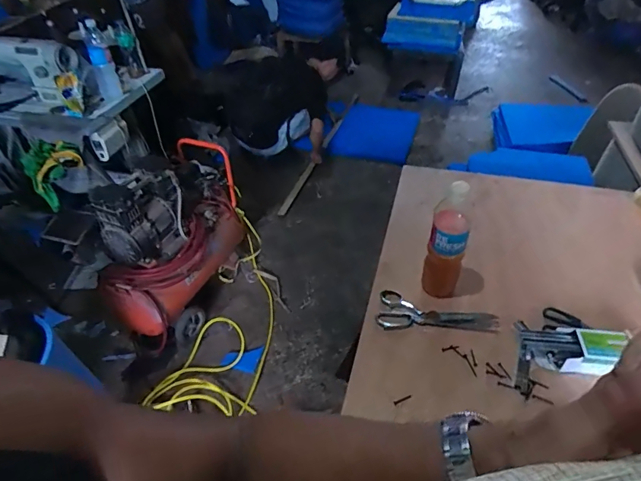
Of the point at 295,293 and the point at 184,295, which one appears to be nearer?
the point at 184,295

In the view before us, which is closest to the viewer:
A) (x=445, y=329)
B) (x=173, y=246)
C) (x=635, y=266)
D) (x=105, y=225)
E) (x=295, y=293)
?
(x=445, y=329)

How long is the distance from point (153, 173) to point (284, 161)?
0.966 meters

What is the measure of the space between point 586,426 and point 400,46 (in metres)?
2.791

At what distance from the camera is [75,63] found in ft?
5.017

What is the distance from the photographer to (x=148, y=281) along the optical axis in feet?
4.677

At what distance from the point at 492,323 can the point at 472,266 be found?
156mm

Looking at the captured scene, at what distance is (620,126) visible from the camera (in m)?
1.581

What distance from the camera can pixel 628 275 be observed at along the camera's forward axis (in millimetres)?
967

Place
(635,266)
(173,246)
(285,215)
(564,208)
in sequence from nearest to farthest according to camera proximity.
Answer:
(635,266)
(564,208)
(173,246)
(285,215)

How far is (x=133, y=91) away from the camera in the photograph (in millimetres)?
1605

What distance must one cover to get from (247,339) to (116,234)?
0.618m

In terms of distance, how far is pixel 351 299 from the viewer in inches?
69.82

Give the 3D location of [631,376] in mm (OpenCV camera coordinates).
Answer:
(160, 70, 213)

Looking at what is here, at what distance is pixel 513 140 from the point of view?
2388mm

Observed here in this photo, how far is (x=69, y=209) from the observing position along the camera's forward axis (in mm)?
1964

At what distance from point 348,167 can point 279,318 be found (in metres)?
1.033

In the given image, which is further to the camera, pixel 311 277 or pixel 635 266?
pixel 311 277

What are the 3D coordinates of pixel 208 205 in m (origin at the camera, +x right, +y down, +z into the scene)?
(-0.450, -0.140, 1.671)

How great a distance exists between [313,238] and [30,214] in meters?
1.410

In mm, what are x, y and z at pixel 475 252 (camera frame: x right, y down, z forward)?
(364, 29, 973)

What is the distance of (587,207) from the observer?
109.1 centimetres

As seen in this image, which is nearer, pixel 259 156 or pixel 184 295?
pixel 184 295
